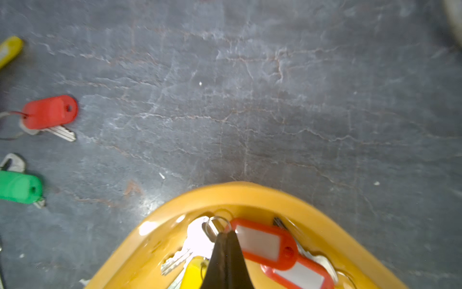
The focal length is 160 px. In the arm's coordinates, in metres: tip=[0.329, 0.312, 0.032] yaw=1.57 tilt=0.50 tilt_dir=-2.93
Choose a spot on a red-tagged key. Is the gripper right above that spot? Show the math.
Red-tagged key: at (52, 111)
Going straight down, the gripper lands at: (230, 218)
Error right in the picture ~ -0.147 m
Error up in the picture ~ 0.076 m
Picture right, in the arm's axes = (cos(yaw), sin(yaw)) = (cos(1.57), sin(1.57)) = (0.001, 1.000)
Picture up, in the arm's axes = (-sin(yaw), cos(yaw)) = (-1.000, 0.001)
Move = error right * picture right + error up * picture up = -0.147 * (0.001, 1.000) + 0.076 * (-1.000, 0.001) = (-0.076, -0.147) m
Goal = tip + move = (0.329, 0.312) + (-0.076, -0.147) = (0.253, 0.165) m
Length of the move = sqrt((-0.076)**2 + (-0.147)**2) = 0.165 m
Lined up (within 0.02 m)? 0.165 >= 0.02, so no
